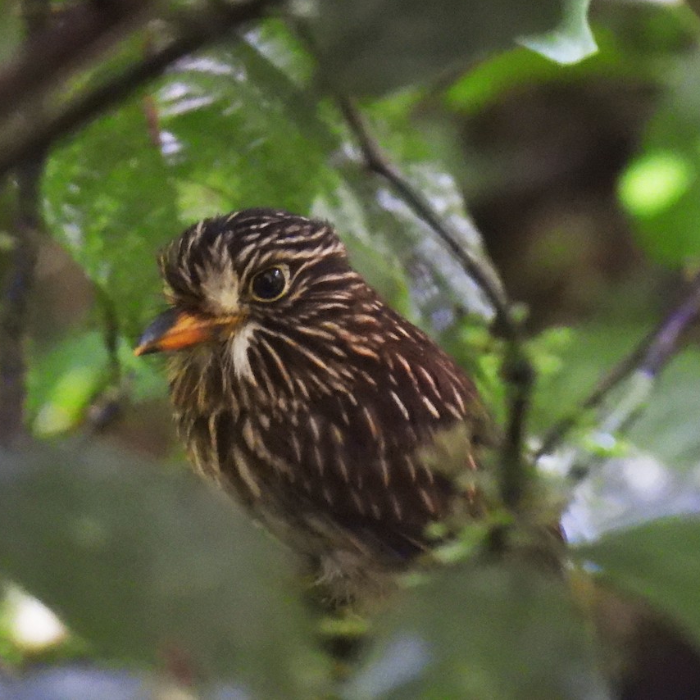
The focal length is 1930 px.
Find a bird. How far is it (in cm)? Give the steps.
Position in the image: (315, 397)
Edge pixels: (191, 226), (427, 551)
Span in pixels = sqrt((427 - 191)^2 + (551 - 226)^2) = 402 px
Actual span: about 8.5 cm
Depth = focal length * actual span / span in pixels = 1930 * 8.5 / 402 = 40.8 cm
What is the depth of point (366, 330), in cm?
43.9
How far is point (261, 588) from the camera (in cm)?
20.8
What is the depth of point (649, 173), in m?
0.442
